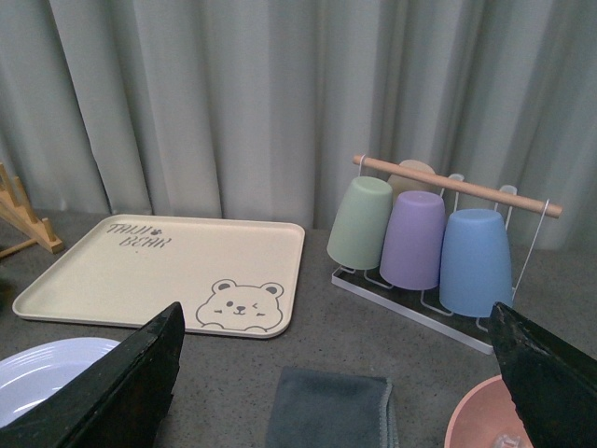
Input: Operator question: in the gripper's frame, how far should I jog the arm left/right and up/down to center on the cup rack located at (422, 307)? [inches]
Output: 6.0 inches right; 10.5 inches down.
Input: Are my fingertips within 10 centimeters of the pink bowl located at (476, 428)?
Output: No.
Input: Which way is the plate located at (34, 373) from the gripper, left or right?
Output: Left.
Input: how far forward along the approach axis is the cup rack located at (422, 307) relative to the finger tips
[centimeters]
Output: 29.7 centimeters.
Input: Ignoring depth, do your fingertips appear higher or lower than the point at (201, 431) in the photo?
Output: Higher.
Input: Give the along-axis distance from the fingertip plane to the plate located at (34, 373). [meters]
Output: 0.185 meters.
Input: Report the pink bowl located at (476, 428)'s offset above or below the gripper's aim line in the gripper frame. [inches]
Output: 8.6 inches down.
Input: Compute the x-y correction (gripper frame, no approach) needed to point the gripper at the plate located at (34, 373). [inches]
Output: 11.5 inches left; 10.3 inches down.
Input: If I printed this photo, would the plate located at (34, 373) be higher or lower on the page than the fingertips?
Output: Lower.
